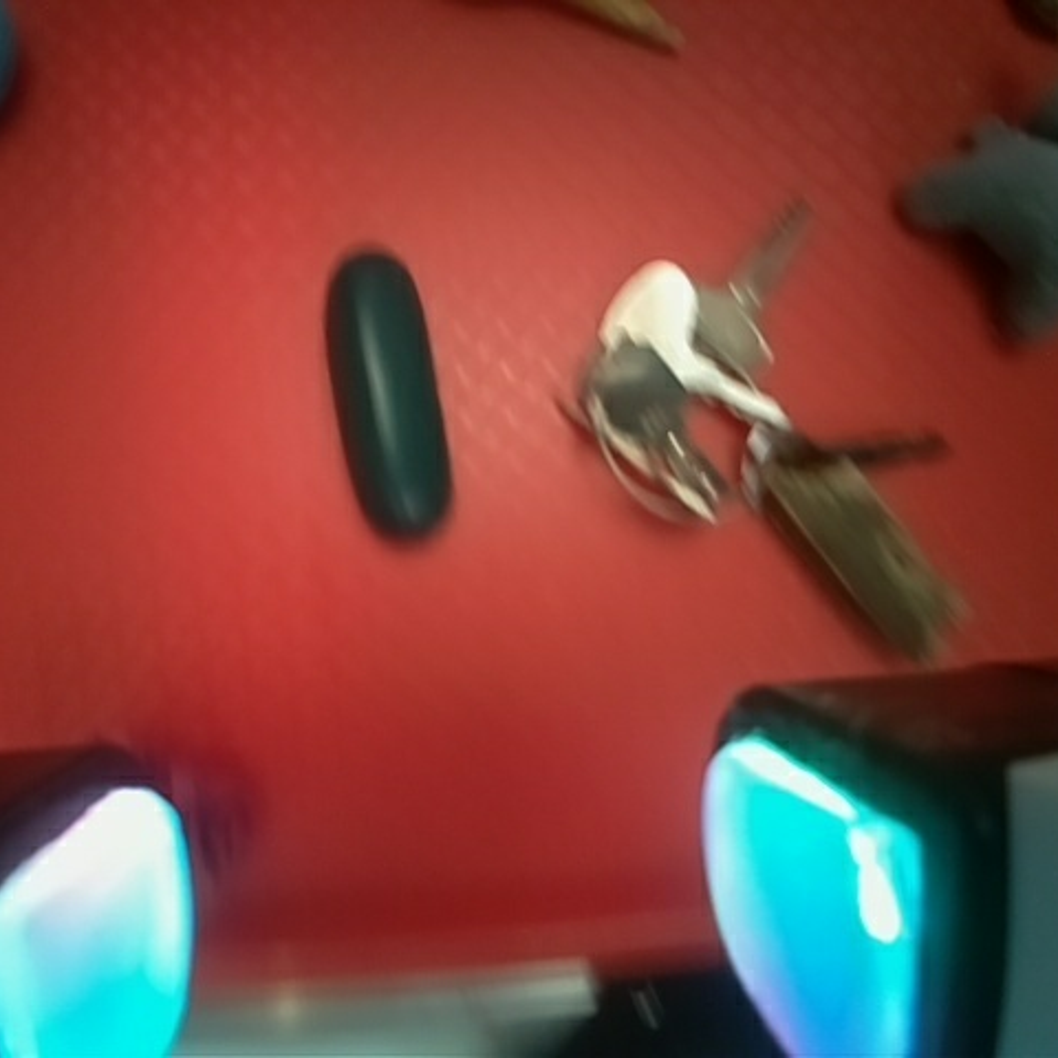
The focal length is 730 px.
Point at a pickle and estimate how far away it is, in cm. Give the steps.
Location: (384, 391)
Edges: (362, 252), (411, 541)
Apparent size = sqrt((411 - 362)^2 + (541 - 252)^2) = 293 px
Actual size ≈ 7.2 cm
Depth = focal length * actual size / apparent size = 730 * 7.2 / 293 = 17.9 cm
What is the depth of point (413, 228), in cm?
19.4
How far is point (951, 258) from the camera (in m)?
0.19
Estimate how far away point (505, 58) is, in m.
0.19
